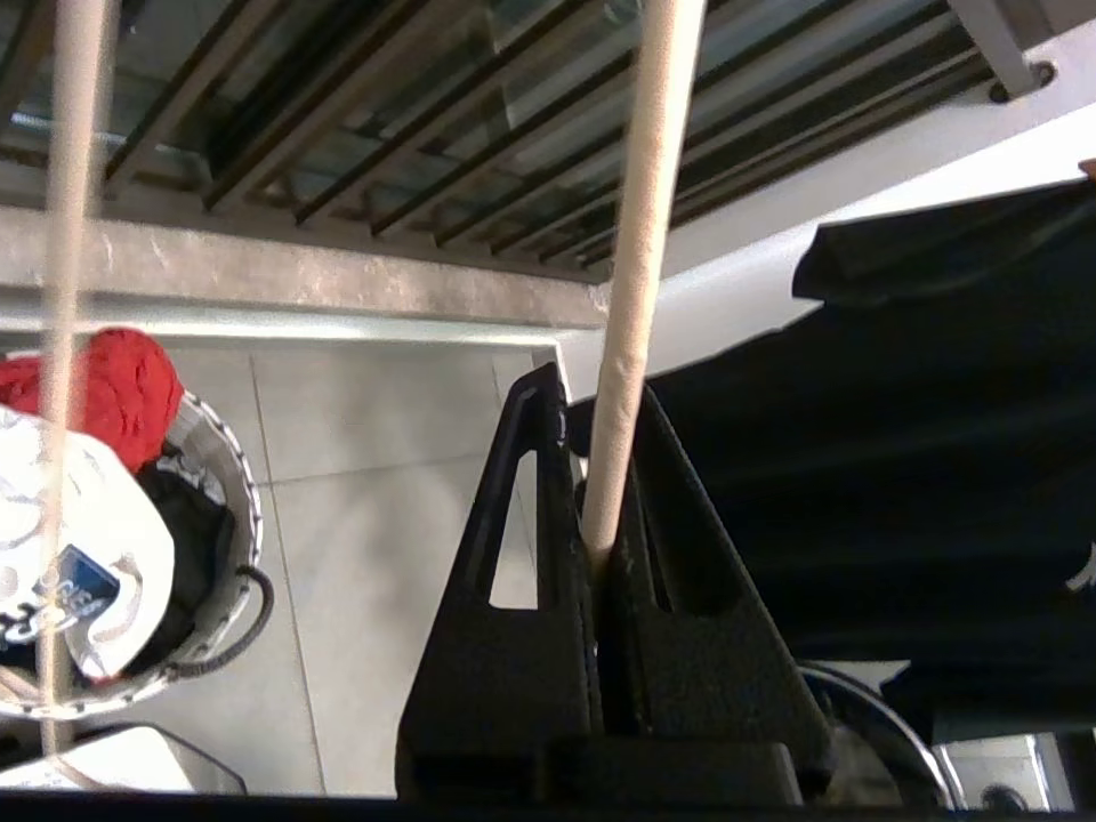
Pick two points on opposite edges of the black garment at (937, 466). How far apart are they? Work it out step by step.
Real span ≈ 48.5 cm
Edge pixels: (853, 225), (1024, 712)
Span in pixels = √((1024 - 853)² + (712 - 225)²) = 516 px
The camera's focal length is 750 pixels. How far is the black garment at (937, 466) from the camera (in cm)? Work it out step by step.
Distance = focal length × real span / span in pixels = 750 × 48.5 / 516 = 70.5 cm
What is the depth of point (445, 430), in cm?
161.8
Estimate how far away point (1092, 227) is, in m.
0.598
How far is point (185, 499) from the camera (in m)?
0.869
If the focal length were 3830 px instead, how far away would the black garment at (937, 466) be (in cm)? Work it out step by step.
Distance = focal length × real span / span in pixels = 3830 × 48.5 / 516 = 360.0 cm
